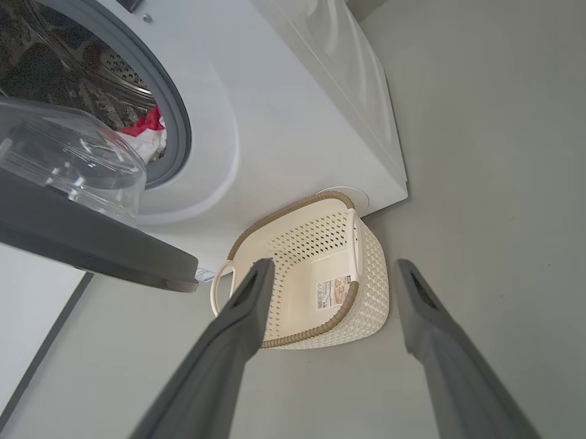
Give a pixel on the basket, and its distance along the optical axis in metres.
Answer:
(325, 277), 0.611 metres

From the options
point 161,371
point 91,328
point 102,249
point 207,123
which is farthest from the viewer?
point 91,328

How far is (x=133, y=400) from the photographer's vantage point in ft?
2.925

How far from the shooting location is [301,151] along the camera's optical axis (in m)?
0.454

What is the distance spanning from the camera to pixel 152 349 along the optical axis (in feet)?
3.155

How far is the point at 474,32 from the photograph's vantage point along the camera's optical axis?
65.6cm

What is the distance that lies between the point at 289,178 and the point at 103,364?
1173 mm

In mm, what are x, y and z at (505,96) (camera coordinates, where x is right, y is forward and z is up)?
(389, 524, 229)

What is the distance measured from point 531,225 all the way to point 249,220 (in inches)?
18.80

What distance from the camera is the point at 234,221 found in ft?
2.000

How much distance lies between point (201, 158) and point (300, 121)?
0.183 metres

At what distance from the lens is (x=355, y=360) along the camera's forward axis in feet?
1.585

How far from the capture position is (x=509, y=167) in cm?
45.7

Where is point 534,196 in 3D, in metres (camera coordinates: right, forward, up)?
(0.359, 0.412, 0.037)

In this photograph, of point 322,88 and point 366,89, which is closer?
point 322,88

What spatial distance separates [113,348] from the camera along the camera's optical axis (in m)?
1.181

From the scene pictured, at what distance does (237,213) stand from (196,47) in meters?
0.294

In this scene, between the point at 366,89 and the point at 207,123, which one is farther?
the point at 366,89
